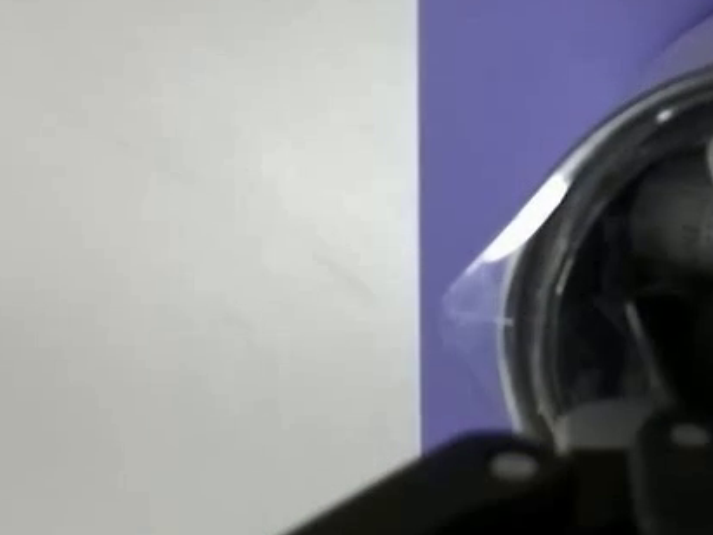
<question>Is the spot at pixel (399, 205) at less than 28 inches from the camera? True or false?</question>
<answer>true</answer>
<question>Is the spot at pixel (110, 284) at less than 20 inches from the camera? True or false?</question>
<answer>true</answer>
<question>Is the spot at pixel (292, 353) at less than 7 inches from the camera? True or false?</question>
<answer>false</answer>
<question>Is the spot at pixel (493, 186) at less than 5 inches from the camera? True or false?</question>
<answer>false</answer>
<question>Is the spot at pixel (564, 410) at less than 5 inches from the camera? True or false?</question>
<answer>false</answer>
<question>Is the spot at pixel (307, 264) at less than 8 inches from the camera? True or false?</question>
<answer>false</answer>
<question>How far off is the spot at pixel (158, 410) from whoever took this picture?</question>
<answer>Approximately 13.2 inches.</answer>
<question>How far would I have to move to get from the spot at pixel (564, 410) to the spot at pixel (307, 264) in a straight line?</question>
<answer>It's about 5.1 inches.</answer>
